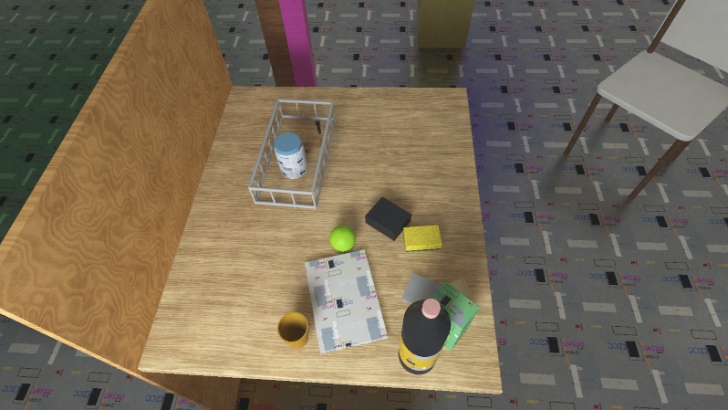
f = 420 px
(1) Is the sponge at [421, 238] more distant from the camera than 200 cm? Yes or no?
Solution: no
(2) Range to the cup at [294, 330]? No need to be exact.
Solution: ~102 cm
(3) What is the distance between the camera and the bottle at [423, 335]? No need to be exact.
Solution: ~76 cm
